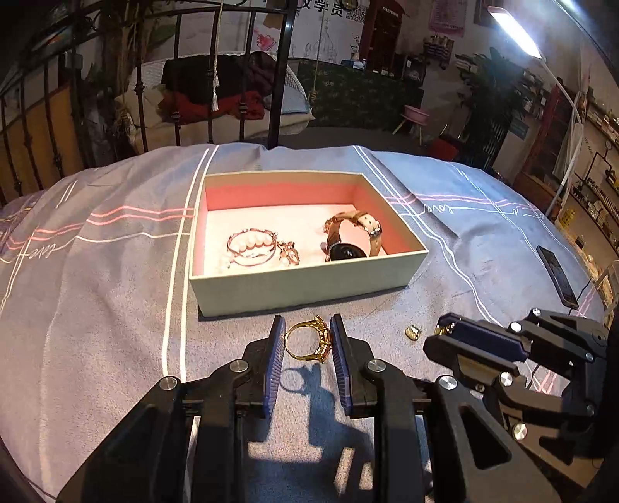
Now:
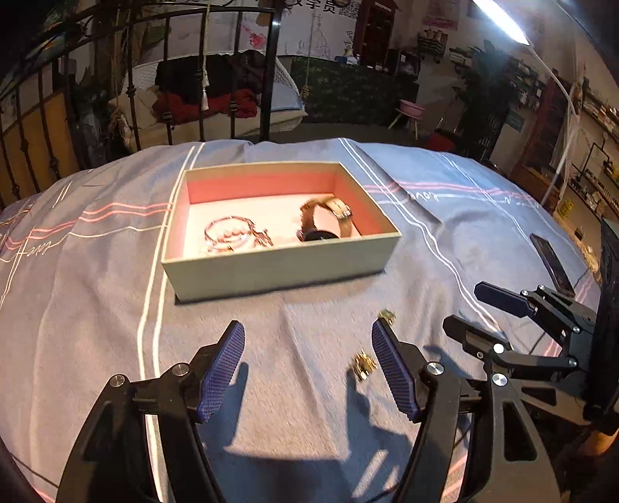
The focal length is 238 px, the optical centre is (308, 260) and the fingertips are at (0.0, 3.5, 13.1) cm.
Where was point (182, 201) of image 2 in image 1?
[202, 208]
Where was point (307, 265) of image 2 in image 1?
[336, 281]
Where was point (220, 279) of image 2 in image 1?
[247, 296]
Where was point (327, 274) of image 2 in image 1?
[355, 290]
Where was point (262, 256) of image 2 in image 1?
[292, 273]
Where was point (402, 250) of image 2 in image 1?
[424, 265]
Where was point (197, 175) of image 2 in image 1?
[216, 181]
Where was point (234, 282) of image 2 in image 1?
[261, 298]
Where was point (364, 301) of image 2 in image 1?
[391, 317]
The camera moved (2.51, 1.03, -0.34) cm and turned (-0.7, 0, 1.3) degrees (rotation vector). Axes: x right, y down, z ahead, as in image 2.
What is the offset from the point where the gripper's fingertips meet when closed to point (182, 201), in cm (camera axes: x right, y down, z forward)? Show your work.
Same point in image 1: (202, 208)
Lens distortion: too large to triangulate
Estimated depth ≈ 22.4 cm
Right of the camera ≈ -13.5 cm
Down from the camera ≈ -6.4 cm
Offset = (right, down, depth) − fingertips = (-13.5, -6.4, 22.4) − (0.0, 3.5, 13.1) = (-13.5, -9.9, 9.3) cm
If I closed now, would that point be between the fingertips? no
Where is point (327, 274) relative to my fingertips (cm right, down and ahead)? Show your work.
Same point in image 1: (355, 290)
Lens distortion: small
Corrected for the turn = (355, 290) rotated by (0.7, 0, -1.3) degrees = (356, 286)
Disparity in x = 356 − 327 = 29 px
Pixels from centre = 356 − 308 = 48 px
Depth = (focal length × move right − pixels from centre × move ahead) / disparity = (238 × 2.51 − 48 × (-0.34)) / 29 = (597.38 − (-16.32)) / 29 = 613.7 / 29 = 21.2 cm
Right of the camera = (x − centre x) × depth / focal length = (327 − 308) × 21.2 / 238 = 1.7 cm
Down from the camera = (y − centre y) × depth / focal length = (274 − 260) × 21.2 / 238 = 1.2 cm
Offset = (right, down, depth) − fingertips = (1.7, 1.2, 21.2) − (0.0, 3.5, 13.1) = (1.7, -2.3, 8.1) cm
If I closed now, would that point be between the fingertips? no
